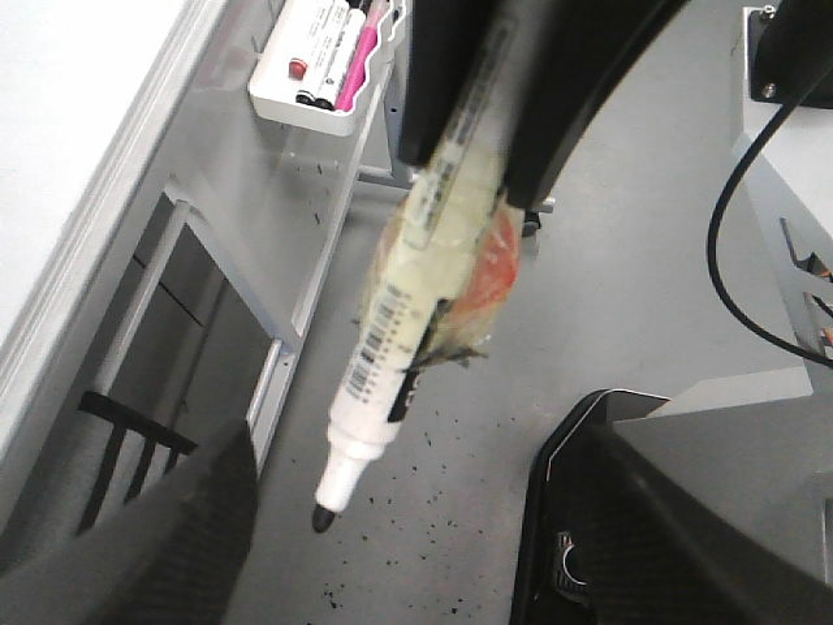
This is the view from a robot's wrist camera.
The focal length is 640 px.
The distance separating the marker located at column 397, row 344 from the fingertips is 2.3 centimeters.
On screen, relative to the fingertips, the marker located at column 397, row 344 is higher.
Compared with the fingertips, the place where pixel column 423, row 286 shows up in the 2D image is higher.
